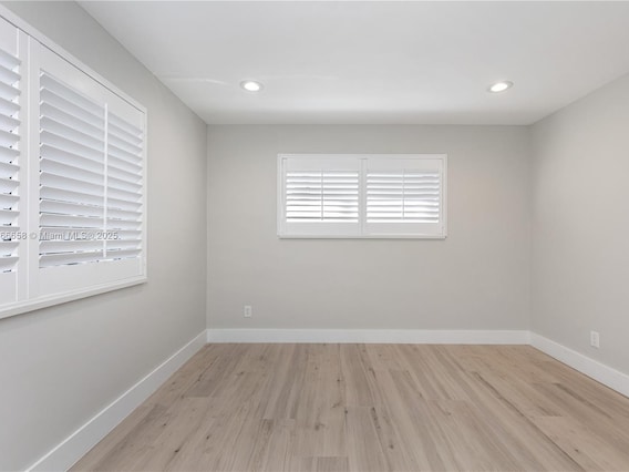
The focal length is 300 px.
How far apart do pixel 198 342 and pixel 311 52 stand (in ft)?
9.64

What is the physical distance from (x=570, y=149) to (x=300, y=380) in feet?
10.7

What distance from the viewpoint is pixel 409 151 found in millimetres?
3433

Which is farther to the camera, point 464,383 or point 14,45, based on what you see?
point 464,383

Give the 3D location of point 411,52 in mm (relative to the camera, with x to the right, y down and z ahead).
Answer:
(663, -1245, 2038)

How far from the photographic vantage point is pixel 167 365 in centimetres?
265

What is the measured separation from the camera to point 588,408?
2074 millimetres

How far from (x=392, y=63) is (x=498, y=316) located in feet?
9.55

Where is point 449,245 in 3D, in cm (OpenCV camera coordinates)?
(155, 11, 341)

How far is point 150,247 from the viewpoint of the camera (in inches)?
94.5

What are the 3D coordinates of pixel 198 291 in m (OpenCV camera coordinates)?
(-1.22, 0.60, 3.32)

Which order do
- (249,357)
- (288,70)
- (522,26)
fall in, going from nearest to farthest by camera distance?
1. (522,26)
2. (288,70)
3. (249,357)

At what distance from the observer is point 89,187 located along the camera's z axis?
5.91 ft

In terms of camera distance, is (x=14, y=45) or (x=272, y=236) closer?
(x=14, y=45)

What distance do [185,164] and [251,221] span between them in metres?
0.91

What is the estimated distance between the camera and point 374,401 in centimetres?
222

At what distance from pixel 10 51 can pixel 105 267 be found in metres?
1.12

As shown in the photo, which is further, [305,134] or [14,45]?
[305,134]

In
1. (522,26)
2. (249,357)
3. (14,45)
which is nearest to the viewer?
(14,45)

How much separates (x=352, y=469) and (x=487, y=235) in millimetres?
2817

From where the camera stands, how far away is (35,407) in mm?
1494

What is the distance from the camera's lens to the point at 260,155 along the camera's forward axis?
352 centimetres

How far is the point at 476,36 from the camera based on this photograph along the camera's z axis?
1.85 metres
